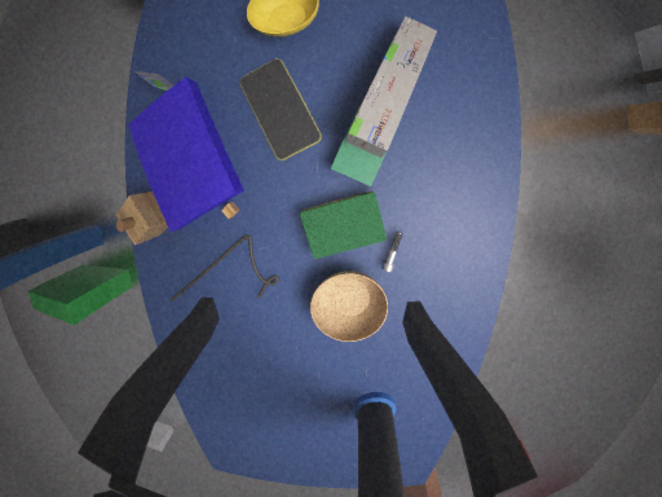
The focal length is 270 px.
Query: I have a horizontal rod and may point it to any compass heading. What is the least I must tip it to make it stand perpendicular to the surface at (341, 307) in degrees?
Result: 89
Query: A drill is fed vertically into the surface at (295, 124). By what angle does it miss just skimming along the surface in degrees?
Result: 90
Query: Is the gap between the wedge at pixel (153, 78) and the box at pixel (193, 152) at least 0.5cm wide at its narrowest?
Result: yep
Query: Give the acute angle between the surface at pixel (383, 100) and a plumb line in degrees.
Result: 79
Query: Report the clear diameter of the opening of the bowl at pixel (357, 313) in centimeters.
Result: 11.3
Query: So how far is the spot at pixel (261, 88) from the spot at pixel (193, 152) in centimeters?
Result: 13.9
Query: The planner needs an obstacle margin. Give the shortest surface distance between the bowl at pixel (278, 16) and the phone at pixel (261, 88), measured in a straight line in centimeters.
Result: 3.6
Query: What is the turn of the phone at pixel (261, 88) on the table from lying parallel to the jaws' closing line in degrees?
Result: 63
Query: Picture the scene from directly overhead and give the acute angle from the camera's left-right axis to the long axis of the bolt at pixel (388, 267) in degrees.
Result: 75
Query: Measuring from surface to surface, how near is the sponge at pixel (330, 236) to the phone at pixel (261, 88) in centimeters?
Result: 8.0
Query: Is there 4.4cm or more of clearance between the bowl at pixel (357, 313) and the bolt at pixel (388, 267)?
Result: nope
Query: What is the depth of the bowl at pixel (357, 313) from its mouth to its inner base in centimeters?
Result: 3.9
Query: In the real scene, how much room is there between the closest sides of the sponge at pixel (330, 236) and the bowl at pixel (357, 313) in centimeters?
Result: 2.8
